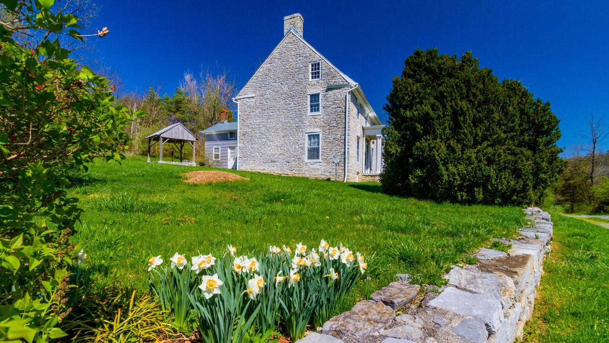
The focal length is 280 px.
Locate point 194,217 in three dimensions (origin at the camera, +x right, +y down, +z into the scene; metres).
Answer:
(-1.89, 0.80, 4.82)

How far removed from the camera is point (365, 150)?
60.5ft

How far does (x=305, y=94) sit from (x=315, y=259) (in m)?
14.7

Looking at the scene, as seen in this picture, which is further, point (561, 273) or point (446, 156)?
point (446, 156)

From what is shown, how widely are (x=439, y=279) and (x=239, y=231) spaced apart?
2.74m

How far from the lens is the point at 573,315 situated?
2.81m

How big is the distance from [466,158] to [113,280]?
8168mm

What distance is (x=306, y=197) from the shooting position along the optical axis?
285 inches

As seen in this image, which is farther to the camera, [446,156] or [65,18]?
[446,156]

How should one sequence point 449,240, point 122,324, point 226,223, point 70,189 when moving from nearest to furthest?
point 122,324, point 449,240, point 226,223, point 70,189

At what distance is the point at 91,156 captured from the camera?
1.38 meters

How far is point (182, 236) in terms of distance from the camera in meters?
3.69

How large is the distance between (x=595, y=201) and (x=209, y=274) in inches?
898

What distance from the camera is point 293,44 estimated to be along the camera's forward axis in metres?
16.0

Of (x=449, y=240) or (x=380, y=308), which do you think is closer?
(x=380, y=308)

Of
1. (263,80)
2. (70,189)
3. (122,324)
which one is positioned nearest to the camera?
(122,324)

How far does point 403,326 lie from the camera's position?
5.50ft

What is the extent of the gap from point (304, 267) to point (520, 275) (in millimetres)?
2013

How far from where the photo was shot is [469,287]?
221cm

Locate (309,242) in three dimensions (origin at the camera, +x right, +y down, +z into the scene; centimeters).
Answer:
(6, 92, 364)

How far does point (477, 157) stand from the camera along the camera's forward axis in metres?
7.68

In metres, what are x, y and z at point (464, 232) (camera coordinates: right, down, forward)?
(2.35, 0.89, 4.12)

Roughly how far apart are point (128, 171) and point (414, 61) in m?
10.4
